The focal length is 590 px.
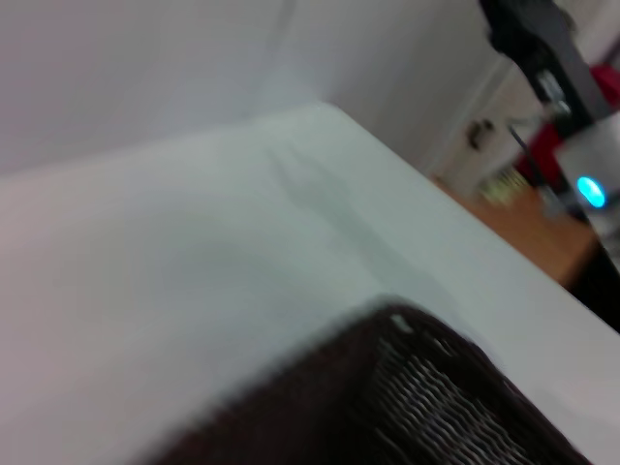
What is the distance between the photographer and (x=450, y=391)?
447mm

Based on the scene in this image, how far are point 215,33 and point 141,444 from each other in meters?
0.430

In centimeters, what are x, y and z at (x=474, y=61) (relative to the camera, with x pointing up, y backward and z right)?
(40.1, -137.2, 39.3)

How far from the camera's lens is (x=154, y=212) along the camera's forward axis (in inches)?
23.82

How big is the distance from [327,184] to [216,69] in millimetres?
203

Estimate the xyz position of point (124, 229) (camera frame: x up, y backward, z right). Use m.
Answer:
(0.006, -0.571, -0.173)

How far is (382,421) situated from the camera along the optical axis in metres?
0.465

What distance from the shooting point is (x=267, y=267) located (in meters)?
0.610

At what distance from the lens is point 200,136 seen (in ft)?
2.426

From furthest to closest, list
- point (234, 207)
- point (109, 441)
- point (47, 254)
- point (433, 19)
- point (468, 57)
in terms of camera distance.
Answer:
point (468, 57), point (433, 19), point (234, 207), point (47, 254), point (109, 441)

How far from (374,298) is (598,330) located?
0.331 m

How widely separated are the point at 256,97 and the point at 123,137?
20.9cm

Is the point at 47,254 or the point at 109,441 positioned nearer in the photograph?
the point at 109,441

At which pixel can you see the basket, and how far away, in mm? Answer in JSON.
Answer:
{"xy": [417, 408], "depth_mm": 458}

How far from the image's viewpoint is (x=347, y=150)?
86.3cm

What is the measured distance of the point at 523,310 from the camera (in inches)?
28.88

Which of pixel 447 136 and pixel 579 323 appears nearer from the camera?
pixel 579 323

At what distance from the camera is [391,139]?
1.278m
